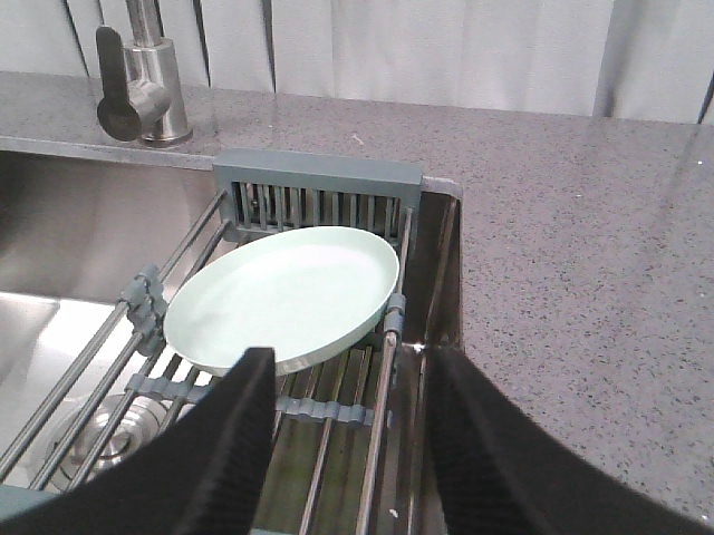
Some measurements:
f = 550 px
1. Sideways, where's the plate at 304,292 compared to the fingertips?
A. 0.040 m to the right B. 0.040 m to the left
B
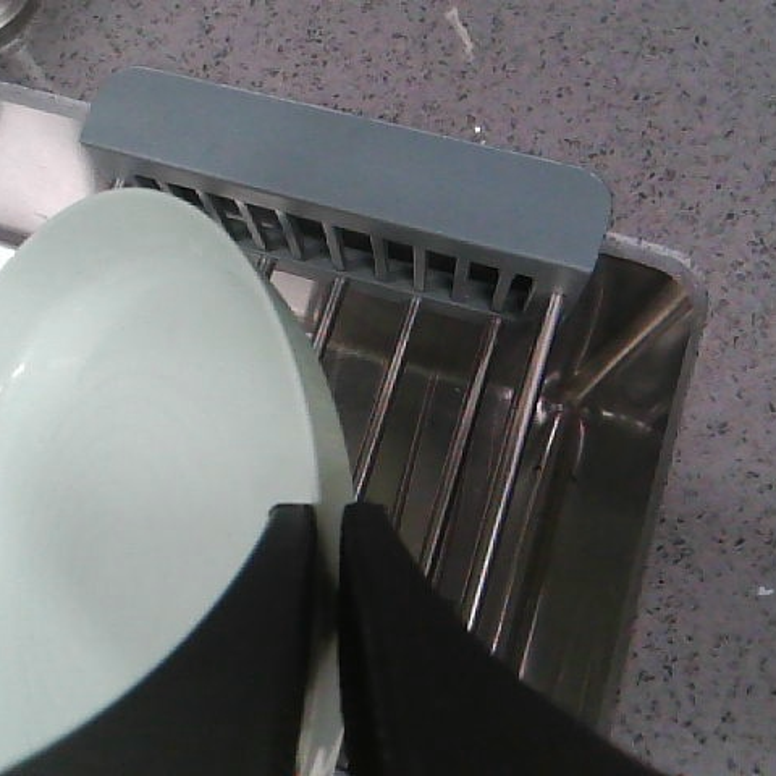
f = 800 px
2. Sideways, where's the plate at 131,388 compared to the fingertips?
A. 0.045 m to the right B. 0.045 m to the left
B
